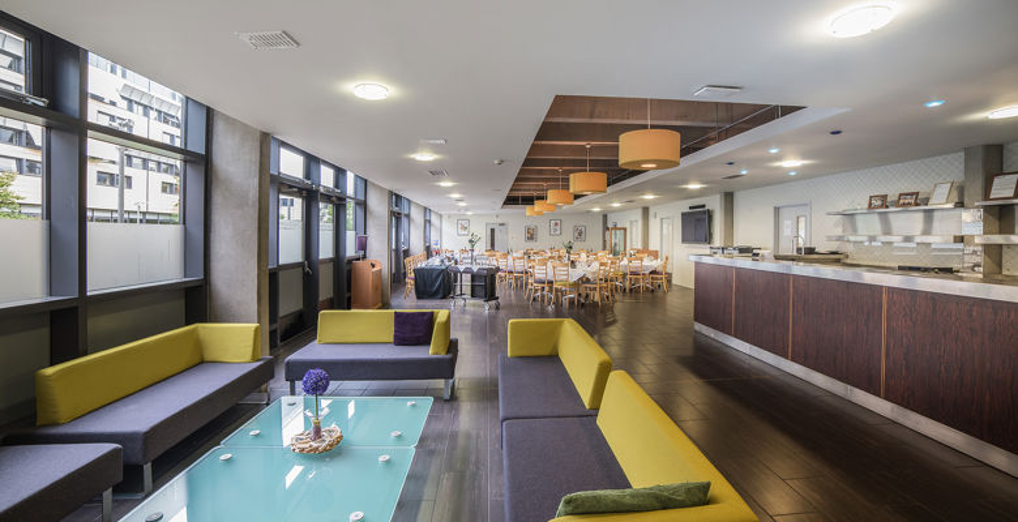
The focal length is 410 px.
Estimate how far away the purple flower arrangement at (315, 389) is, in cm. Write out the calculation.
Opposite edges: (326, 371), (313, 415)
Real span: about 27.2 cm
Apparent span = sqrt((326 - 313)^2 + (415 - 371)^2) = 46 px
Distance = focal length * real span / apparent span = 410 * 27.2 / 46 = 242.4 cm
